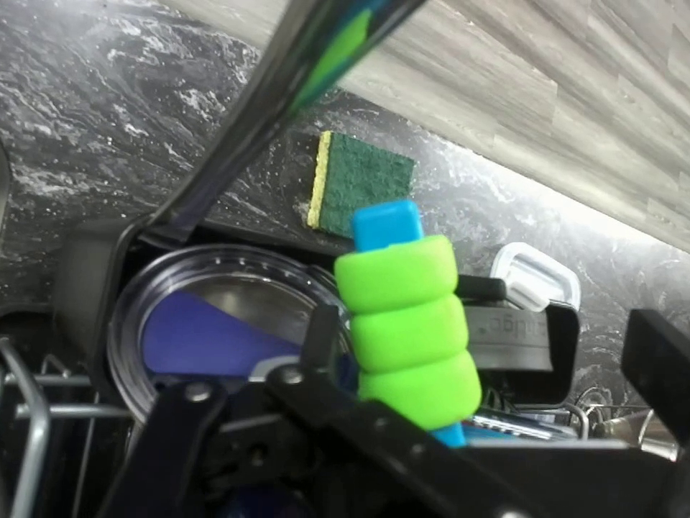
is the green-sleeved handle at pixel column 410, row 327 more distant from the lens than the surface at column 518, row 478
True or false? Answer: True
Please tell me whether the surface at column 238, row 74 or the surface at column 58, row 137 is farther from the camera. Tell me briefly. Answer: The surface at column 238, row 74 lies farther out.
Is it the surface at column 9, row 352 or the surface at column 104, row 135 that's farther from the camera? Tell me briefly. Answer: the surface at column 104, row 135
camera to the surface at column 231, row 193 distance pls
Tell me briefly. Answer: It's 13.6 in away.
